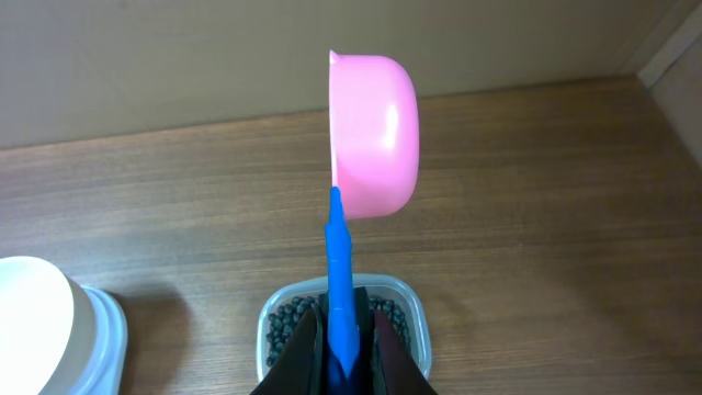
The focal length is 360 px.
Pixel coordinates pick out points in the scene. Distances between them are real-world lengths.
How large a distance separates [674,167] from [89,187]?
0.821 meters

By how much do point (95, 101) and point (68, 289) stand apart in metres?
0.296

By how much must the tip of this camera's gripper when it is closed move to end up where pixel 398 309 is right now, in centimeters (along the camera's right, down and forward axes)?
(5.4, 8.3, 27.6)

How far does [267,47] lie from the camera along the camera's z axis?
45.6 cm

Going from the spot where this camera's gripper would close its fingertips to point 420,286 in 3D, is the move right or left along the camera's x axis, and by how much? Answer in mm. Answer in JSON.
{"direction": "right", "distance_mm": 87}

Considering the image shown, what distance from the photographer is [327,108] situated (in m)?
0.561

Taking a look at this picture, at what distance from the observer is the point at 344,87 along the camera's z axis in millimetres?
133

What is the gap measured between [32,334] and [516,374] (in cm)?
47.4

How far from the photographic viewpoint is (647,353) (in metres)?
0.369

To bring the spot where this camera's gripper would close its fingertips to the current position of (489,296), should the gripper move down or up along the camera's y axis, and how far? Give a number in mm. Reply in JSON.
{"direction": "down", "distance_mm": 80}

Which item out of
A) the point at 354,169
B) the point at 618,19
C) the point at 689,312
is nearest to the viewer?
the point at 354,169

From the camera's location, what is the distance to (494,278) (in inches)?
16.44

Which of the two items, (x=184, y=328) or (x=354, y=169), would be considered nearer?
(x=354, y=169)

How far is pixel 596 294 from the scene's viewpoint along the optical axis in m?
0.400

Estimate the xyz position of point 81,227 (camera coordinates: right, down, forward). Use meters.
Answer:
(-0.371, 0.043, 0.492)

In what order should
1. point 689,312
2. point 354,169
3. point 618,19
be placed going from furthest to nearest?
point 618,19 > point 689,312 > point 354,169

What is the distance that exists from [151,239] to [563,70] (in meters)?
0.644

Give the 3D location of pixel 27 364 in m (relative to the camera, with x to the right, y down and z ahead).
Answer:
(-0.283, 0.149, 0.313)

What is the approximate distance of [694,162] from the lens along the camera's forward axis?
0.469 metres

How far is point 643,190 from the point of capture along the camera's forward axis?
0.456 metres

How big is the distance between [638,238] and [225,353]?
508mm

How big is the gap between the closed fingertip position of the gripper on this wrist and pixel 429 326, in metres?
0.335

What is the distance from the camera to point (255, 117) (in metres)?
0.563

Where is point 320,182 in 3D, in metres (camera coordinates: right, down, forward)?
(-0.037, -0.020, 0.497)

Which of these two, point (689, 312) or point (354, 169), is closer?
point (354, 169)

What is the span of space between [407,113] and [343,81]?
0.027 metres

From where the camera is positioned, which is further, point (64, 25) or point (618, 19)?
point (618, 19)
